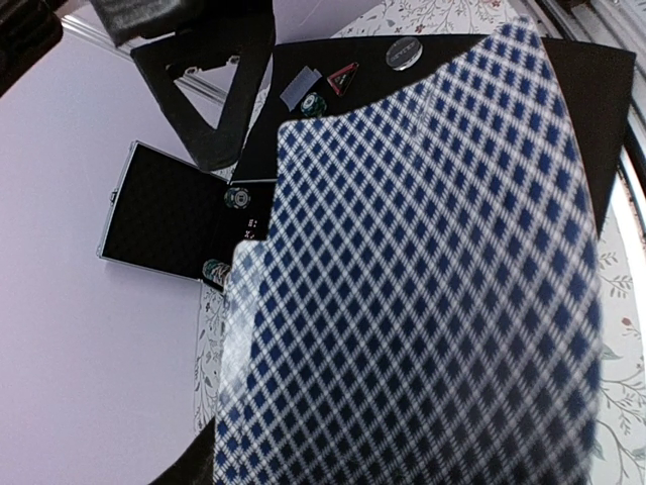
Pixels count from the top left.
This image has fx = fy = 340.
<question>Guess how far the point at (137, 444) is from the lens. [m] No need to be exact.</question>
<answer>0.49 meters</answer>
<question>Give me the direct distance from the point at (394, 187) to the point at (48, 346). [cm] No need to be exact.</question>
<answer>63 centimeters</answer>
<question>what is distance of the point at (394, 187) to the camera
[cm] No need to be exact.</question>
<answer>6 centimeters</answer>
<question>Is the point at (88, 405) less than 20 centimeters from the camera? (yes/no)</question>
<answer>No</answer>
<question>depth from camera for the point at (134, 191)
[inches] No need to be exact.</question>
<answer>20 inches</answer>
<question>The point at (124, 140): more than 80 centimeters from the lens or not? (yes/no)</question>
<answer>No</answer>
